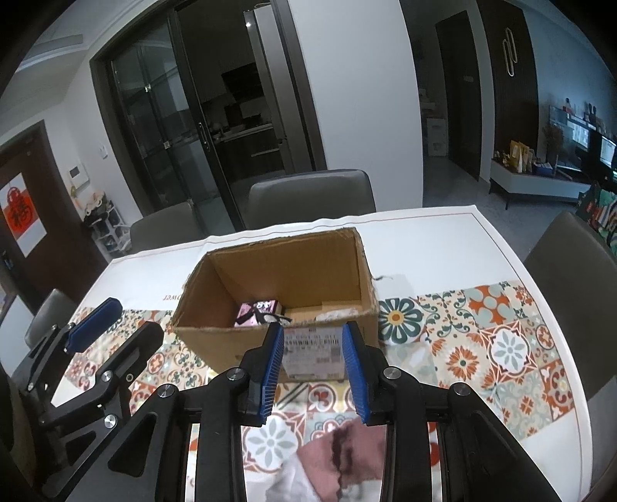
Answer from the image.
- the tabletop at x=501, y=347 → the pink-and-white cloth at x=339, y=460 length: 28 cm.
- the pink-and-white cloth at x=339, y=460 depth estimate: 20 cm.
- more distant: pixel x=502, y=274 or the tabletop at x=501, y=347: Pixel x=502, y=274.
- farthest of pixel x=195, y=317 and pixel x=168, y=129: Pixel x=168, y=129.
